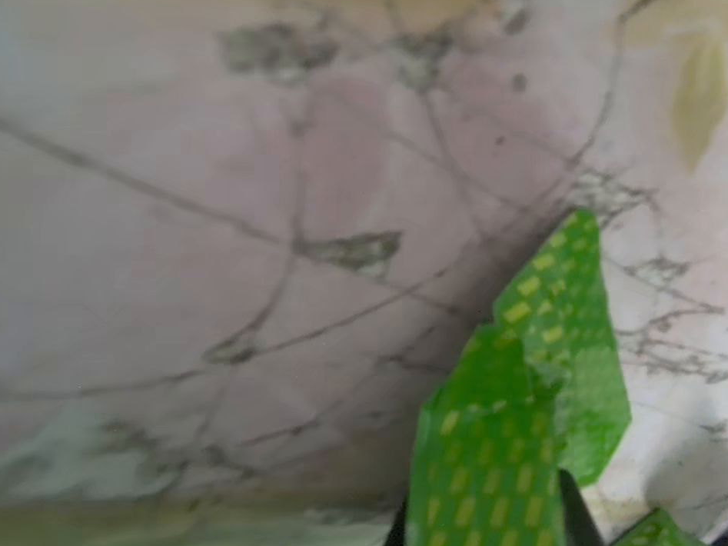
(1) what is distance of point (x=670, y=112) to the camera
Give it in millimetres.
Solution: 70
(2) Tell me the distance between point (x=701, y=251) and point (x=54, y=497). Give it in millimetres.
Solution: 105
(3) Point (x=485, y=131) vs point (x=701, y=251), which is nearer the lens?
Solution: point (x=485, y=131)
